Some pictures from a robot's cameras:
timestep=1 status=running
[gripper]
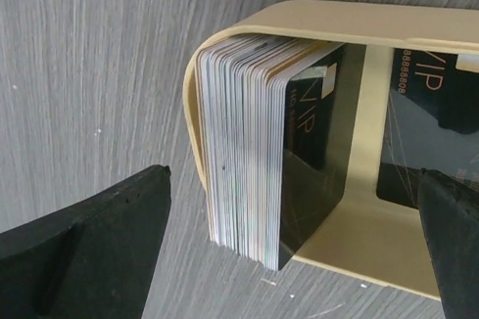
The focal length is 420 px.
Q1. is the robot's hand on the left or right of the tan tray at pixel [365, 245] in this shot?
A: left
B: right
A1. A

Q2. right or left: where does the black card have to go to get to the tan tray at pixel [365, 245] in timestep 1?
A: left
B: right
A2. A

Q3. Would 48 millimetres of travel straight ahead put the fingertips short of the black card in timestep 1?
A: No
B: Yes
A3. A

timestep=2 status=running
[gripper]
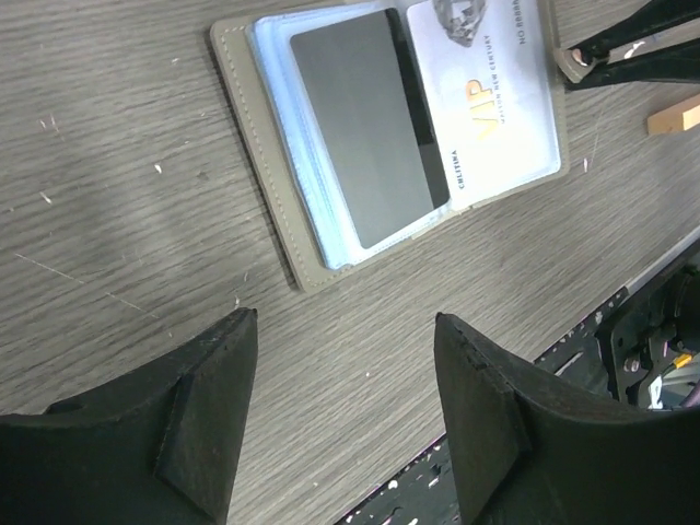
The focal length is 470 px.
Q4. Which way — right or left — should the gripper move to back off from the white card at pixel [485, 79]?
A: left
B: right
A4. A

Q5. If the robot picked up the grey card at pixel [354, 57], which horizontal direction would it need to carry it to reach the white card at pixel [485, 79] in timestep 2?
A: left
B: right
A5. B

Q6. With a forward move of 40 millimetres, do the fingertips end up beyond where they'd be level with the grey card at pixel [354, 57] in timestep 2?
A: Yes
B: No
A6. B

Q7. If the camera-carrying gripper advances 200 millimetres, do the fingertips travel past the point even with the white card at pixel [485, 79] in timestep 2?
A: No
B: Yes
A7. B

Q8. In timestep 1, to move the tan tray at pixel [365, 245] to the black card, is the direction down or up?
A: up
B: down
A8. A

